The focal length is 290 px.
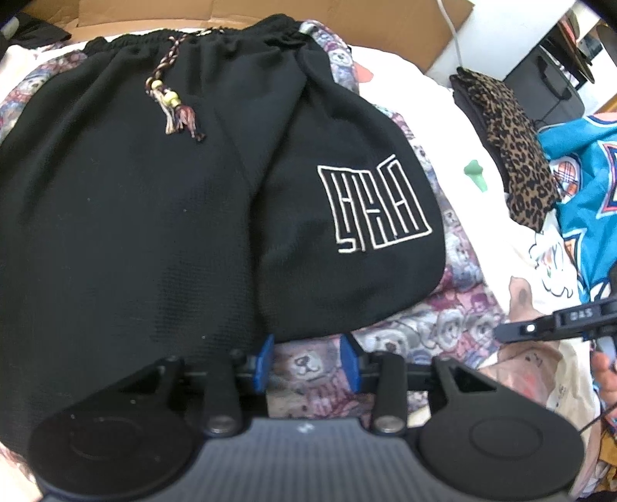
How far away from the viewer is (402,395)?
7.1 cm

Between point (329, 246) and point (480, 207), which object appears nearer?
point (329, 246)

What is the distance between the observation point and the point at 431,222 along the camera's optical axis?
0.750ft

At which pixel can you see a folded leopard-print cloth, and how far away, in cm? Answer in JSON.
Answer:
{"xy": [513, 154], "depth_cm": 34.4}

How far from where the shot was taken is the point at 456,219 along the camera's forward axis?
0.858 feet

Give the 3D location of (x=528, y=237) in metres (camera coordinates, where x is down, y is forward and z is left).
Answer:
(-0.049, 0.343, -0.340)

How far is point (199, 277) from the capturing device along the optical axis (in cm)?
16.5

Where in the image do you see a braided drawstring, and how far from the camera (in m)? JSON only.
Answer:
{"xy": [170, 100], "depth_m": 0.182}

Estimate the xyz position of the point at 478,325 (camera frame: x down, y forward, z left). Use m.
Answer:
(0.053, 0.230, -0.160)

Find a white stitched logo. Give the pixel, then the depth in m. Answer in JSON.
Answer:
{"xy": [376, 211], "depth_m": 0.228}

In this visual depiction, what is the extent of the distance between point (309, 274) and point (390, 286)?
2.52 inches

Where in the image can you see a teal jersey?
(586, 193)

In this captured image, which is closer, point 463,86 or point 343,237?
point 343,237

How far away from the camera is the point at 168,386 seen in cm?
7.2

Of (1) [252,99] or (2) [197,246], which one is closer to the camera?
(2) [197,246]

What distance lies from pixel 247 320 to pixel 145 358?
0.216 feet

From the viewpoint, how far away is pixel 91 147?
163 mm

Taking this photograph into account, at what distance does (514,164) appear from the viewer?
1.115ft

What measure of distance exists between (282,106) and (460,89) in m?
0.435

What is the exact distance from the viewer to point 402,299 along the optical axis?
20.5 cm

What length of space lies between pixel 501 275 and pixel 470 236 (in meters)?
0.063
